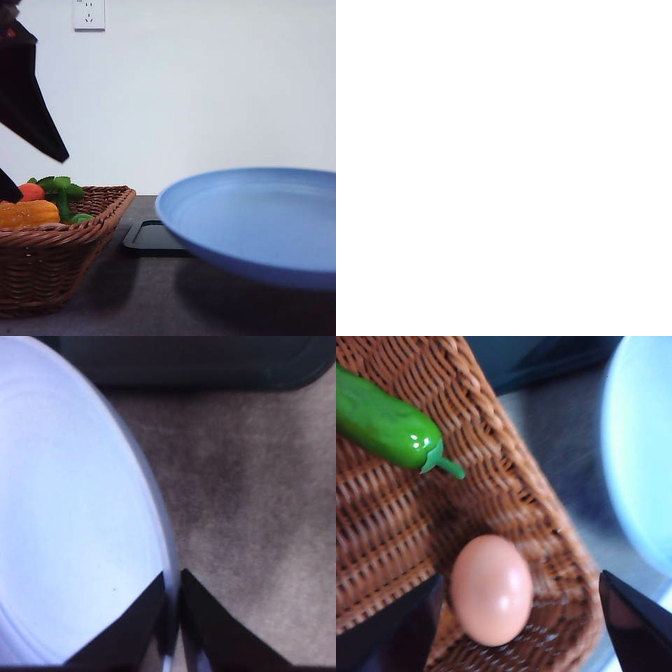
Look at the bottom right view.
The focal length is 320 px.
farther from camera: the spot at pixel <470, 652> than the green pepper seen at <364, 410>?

Yes

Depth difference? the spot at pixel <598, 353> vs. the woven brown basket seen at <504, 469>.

4.6 inches

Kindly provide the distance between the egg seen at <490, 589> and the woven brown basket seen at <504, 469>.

2.5 inches

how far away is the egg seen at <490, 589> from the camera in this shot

6.4 inches

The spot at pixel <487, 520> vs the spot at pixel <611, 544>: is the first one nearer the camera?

Yes

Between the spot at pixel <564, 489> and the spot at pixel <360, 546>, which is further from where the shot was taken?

The spot at pixel <564, 489>

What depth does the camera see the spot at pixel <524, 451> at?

6.8 inches

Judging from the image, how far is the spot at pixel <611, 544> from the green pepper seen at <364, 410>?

8.4 inches

